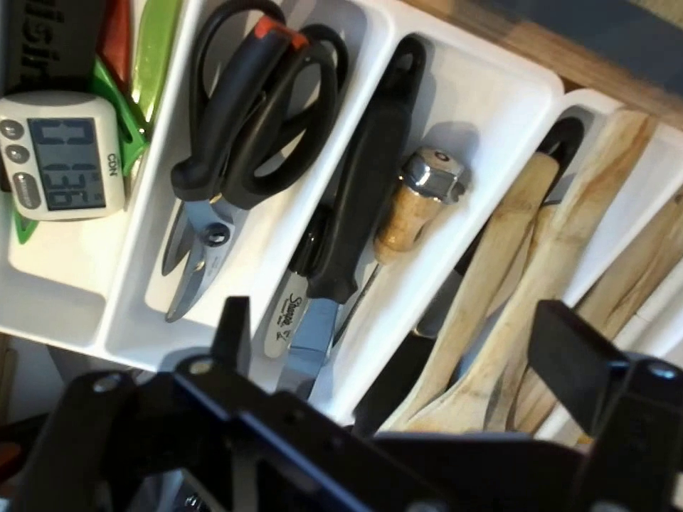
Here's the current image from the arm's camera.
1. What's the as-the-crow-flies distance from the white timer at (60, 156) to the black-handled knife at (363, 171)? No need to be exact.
The estimated distance from the black-handled knife to the white timer is 7 inches.
